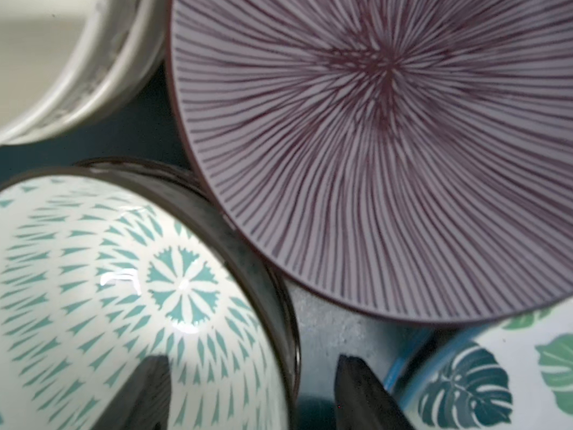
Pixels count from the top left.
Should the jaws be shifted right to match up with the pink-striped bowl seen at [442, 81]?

yes

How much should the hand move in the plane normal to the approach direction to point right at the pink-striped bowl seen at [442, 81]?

right by 5.6 centimetres and up by 6.4 centimetres

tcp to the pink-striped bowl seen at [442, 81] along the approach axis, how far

4.7 centimetres

